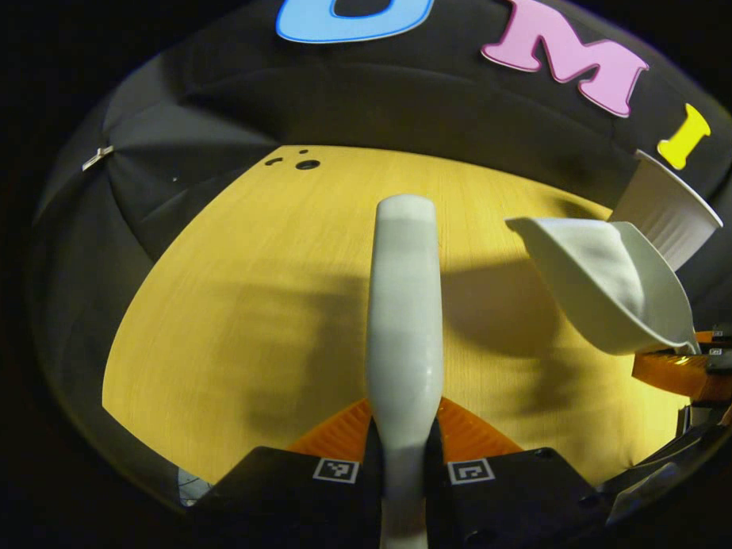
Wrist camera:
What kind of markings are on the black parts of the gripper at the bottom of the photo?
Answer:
They have square black-and-white tags that look like coded markers.
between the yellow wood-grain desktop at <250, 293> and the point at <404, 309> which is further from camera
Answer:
The yellow wood-grain desktop.
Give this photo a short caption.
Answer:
Robot grippers working above a wooden table
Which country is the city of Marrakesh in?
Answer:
Morocco
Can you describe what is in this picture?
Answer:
A gripper holds a pale, smooth handle-like object over a yellowish wooden table, with a scoop-shaped item held by another gripper and a white cup on the right, and colorful letters on a black backdrop.
